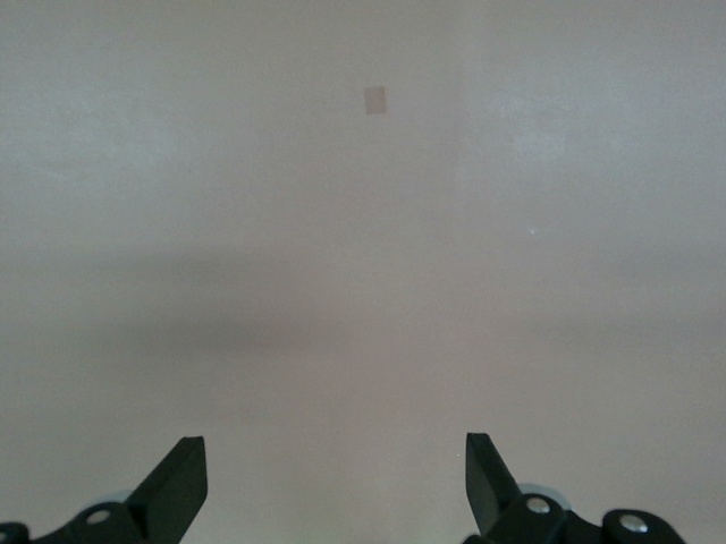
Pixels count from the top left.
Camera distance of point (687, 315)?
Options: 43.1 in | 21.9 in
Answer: 21.9 in
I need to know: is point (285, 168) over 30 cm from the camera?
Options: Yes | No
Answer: Yes
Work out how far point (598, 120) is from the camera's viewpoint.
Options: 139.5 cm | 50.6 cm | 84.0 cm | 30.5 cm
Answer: 50.6 cm
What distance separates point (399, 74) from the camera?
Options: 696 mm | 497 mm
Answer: 497 mm
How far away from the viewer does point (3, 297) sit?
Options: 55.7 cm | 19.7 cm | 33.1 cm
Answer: 55.7 cm
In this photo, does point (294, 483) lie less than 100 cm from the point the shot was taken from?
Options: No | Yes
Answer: Yes
